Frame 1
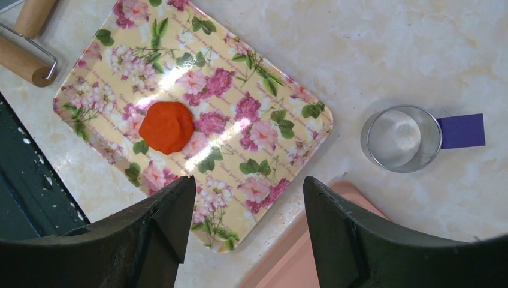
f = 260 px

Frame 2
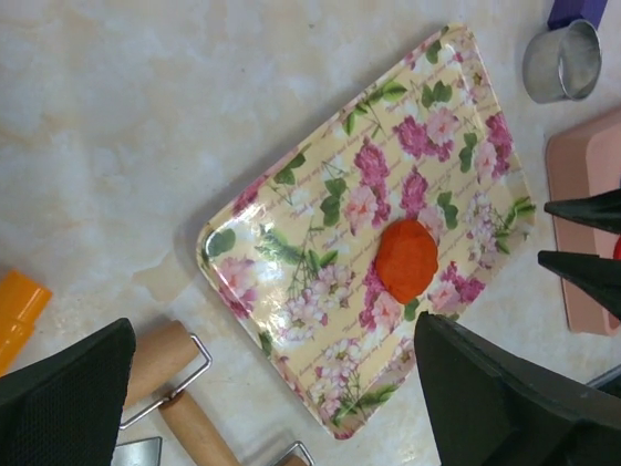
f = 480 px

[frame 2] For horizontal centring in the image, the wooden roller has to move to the right.
